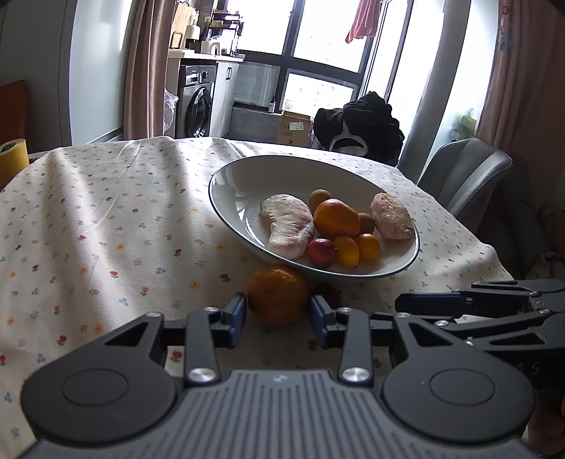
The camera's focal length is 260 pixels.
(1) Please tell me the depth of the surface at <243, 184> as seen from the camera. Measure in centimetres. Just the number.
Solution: 27.1
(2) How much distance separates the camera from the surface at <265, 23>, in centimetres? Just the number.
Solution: 209.9
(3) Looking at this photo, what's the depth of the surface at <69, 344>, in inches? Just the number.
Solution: 4.5
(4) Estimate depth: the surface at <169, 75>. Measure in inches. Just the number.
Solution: 47.6
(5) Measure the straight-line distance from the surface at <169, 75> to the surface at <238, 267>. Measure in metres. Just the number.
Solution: 1.504
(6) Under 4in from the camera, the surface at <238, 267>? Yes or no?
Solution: no
